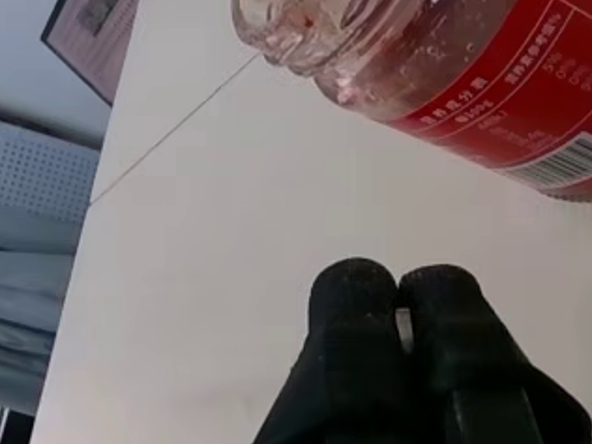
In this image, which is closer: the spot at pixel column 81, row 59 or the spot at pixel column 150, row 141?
the spot at pixel column 150, row 141

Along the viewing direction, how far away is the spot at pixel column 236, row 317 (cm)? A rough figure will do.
30 cm

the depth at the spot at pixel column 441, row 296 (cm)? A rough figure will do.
9 cm

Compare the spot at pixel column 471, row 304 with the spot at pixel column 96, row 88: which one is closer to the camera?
the spot at pixel column 471, row 304

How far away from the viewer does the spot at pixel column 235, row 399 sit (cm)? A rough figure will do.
28 cm

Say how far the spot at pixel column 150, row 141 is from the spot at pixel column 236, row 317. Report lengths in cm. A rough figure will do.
25 cm

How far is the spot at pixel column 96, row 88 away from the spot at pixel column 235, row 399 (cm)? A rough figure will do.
102 cm

